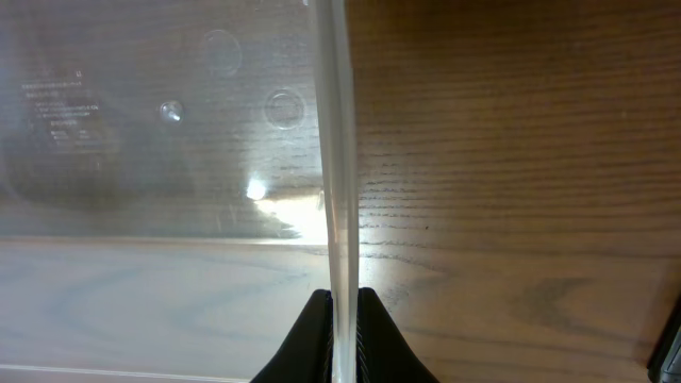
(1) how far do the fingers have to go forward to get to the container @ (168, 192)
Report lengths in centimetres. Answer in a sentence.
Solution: Ignoring sideways offset, the container @ (168, 192) is ahead of the fingertips along the gripper's pointing direction by 11.0 cm.
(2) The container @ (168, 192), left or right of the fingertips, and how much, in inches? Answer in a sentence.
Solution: For the fingers to line up with the container @ (168, 192), the hand should shift 3.9 in to the left.
